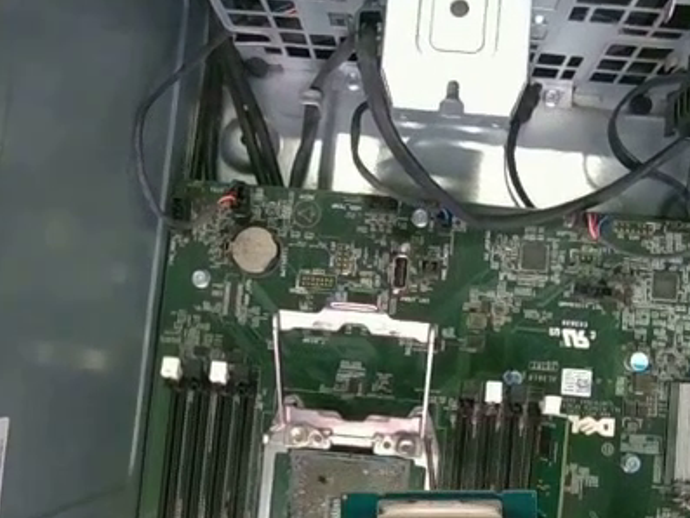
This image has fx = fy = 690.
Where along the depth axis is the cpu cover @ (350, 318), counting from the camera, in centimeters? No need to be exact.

~26 cm

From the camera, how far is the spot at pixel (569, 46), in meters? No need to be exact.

~0.29 m

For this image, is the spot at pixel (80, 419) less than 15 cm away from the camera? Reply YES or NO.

NO

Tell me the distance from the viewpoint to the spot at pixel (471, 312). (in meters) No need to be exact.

~0.30 m

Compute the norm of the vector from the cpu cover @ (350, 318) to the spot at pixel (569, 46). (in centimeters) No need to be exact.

~15 cm

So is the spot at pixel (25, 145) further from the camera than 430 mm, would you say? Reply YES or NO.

NO

